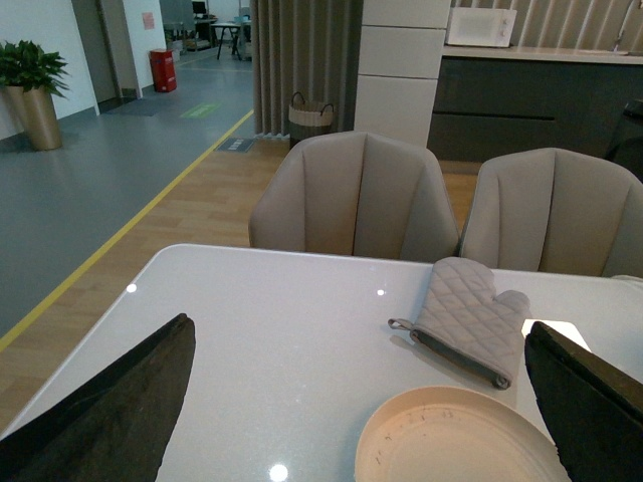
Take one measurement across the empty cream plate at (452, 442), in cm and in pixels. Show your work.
Actual span ~ 19.3 cm
Edges: (361, 434), (543, 434)
Apparent span = 543 - 361 = 182 px
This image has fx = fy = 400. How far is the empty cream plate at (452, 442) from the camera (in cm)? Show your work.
Distance = focal length * actual span / apparent span = 400 * 19.3 / 182 = 42.4 cm
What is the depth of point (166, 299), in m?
0.666
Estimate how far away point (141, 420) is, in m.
0.076
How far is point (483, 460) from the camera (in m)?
0.416
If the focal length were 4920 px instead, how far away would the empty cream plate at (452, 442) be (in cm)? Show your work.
Distance = focal length * actual span / apparent span = 4920 * 19.3 / 182 = 521.7 cm
